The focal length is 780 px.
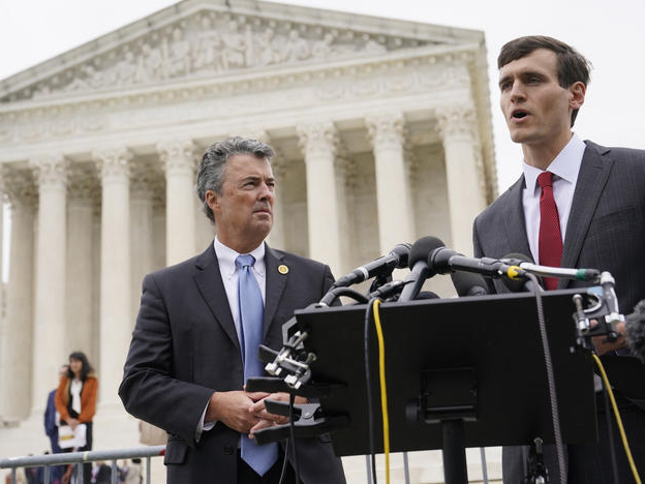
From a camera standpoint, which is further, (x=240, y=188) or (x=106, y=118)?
(x=106, y=118)

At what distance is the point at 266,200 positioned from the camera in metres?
5.00

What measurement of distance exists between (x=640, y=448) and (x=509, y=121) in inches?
69.3

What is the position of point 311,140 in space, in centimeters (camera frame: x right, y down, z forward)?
(-46, -430, 3288)

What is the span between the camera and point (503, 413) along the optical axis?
301cm

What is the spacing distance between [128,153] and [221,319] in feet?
102

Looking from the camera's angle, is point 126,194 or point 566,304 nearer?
point 566,304

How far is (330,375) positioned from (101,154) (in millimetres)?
33359

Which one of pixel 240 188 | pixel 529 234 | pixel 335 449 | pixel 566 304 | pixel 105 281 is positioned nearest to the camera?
pixel 566 304

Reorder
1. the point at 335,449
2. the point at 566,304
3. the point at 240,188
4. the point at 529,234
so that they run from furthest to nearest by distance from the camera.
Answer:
the point at 240,188, the point at 529,234, the point at 335,449, the point at 566,304

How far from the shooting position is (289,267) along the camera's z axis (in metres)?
5.15

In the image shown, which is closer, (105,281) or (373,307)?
(373,307)

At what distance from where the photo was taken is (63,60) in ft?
117

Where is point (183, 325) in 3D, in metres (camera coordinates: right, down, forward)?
(-0.84, 0.51, 4.74)

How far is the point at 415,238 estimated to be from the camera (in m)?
34.4

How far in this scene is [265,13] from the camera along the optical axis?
3480 centimetres

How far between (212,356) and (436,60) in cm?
2946

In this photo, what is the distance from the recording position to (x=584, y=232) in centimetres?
379

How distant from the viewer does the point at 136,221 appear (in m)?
36.6

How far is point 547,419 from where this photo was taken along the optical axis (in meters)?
3.02

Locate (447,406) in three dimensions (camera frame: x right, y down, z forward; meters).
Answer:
(0.47, 0.62, 2.91)

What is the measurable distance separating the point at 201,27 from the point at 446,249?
34445 millimetres

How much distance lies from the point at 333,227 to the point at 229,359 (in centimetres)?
2718
